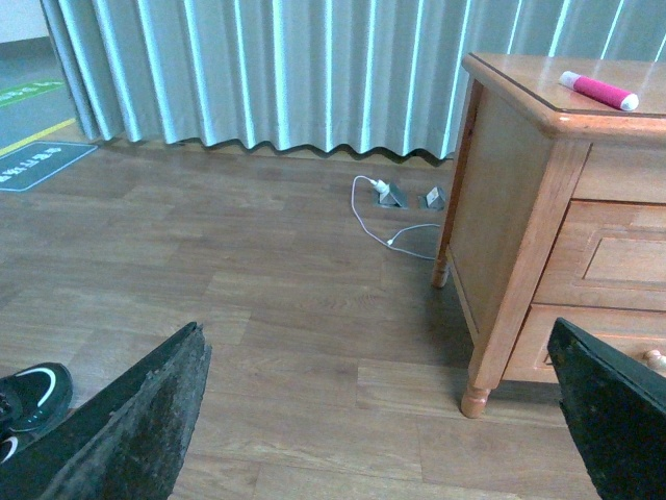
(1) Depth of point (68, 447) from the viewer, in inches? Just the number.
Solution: 2.5
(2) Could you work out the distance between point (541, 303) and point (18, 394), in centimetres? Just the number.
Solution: 80.2
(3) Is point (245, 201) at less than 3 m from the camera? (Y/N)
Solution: Y.
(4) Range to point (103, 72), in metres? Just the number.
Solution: 1.620
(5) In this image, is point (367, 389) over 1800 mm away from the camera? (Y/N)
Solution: N.
